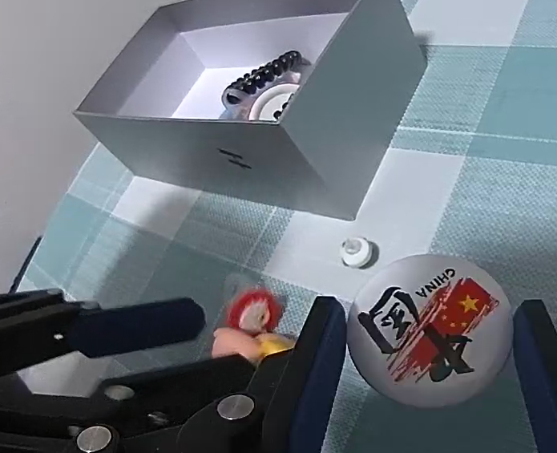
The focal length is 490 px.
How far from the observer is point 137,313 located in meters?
0.189

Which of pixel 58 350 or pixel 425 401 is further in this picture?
pixel 58 350

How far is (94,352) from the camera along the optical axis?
0.185m

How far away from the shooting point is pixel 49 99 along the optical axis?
3.402 ft

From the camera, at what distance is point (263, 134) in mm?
178

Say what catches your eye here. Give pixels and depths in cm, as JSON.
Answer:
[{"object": "round badge", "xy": [429, 332], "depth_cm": 11.5}]

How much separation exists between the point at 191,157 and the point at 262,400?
16.6cm

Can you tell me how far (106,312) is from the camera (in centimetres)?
18.4

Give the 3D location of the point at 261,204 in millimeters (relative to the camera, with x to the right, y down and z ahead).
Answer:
(-8, -11, 244)

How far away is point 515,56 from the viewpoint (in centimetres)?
20.7

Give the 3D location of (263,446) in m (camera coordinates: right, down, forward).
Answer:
(-0.005, 0.036, 0.077)

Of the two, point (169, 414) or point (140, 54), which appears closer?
point (169, 414)

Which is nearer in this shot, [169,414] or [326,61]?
[169,414]

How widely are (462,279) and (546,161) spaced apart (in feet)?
0.281

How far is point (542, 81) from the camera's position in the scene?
19.1 cm

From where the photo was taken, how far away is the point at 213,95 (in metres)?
0.324

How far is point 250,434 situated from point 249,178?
15.4 cm

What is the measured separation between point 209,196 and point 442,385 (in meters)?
0.186
